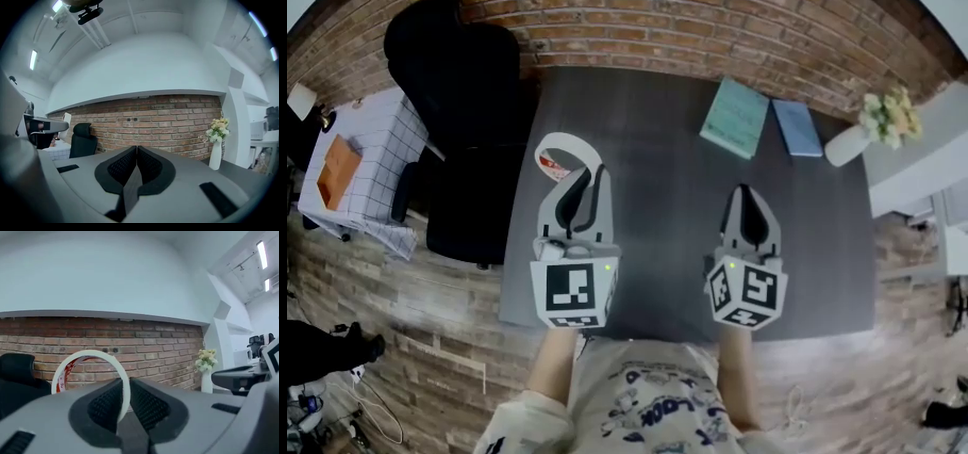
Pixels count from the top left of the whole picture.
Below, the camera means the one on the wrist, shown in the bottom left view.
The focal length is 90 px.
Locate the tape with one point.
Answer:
(92, 354)

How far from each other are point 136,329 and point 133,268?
0.541m

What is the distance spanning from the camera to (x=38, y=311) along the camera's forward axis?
353mm

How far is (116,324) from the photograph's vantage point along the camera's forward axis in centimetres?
66.8

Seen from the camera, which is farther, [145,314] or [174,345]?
[174,345]

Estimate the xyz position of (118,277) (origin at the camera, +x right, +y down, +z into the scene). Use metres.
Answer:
(-0.142, -0.490, 0.590)

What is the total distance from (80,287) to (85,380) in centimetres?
61.3

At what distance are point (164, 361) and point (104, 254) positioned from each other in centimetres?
107.9

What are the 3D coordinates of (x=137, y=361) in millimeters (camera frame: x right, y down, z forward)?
(-14, 144, 685)

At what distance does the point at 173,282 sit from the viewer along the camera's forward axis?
84.6 centimetres

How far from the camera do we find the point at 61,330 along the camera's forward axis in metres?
0.495

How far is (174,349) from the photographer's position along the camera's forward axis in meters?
0.854

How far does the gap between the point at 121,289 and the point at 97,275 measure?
20.9 cm

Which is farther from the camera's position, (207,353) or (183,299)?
(183,299)

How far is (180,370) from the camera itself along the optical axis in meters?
0.843

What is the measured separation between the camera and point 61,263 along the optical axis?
0.415m

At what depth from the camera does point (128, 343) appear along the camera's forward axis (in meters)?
0.680

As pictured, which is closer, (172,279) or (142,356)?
(142,356)
